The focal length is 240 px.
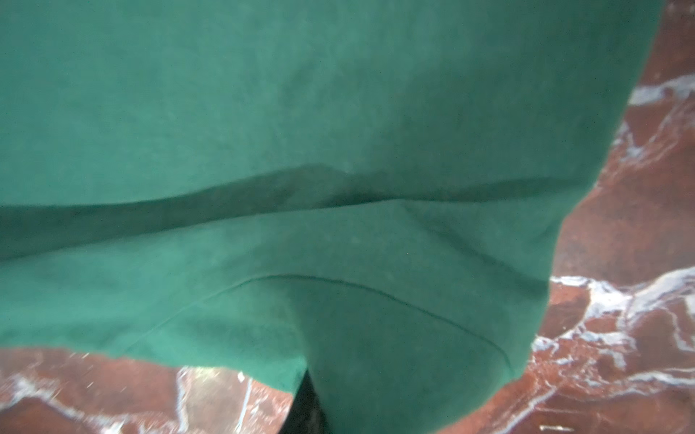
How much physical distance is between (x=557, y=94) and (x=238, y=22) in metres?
0.118

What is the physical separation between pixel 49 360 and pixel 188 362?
10.5cm

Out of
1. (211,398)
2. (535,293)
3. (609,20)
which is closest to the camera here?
(609,20)

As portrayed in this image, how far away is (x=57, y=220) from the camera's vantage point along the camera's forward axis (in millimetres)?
111

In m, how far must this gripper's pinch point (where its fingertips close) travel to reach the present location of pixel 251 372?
0.068

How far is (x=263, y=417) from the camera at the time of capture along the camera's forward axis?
0.511ft

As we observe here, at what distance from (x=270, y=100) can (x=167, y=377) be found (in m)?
0.169

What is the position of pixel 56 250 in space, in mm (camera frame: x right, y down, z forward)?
(-129, 14, 111)

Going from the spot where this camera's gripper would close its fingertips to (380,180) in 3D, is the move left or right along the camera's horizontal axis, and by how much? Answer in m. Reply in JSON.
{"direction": "right", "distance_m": 0.018}

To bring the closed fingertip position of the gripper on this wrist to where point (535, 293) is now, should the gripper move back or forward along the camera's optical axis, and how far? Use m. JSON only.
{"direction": "forward", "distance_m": 0.019}

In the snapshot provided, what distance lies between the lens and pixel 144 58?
91 millimetres

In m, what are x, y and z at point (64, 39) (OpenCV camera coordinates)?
(-0.101, -0.062, 0.090)

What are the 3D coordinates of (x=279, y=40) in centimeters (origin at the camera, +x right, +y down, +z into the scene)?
(-2.1, -5.8, 8.6)

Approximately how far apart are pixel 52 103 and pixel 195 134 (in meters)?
0.058

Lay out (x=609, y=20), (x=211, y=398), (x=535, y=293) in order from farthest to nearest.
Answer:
(x=211, y=398), (x=535, y=293), (x=609, y=20)

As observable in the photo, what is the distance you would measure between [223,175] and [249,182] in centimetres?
1.1

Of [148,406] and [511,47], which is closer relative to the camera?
[511,47]

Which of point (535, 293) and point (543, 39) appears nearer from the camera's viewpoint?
point (543, 39)

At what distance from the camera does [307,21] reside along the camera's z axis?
0.084 metres

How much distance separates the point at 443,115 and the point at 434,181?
2.4 centimetres

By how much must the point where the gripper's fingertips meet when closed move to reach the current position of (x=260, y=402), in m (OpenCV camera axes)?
(-0.048, 0.057, 0.058)

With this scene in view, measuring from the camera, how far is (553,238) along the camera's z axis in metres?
0.107

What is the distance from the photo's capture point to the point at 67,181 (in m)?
0.106

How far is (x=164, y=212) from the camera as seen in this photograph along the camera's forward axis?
106 millimetres

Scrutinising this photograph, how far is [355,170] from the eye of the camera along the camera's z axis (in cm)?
10.0

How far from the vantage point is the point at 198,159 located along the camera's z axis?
0.329ft
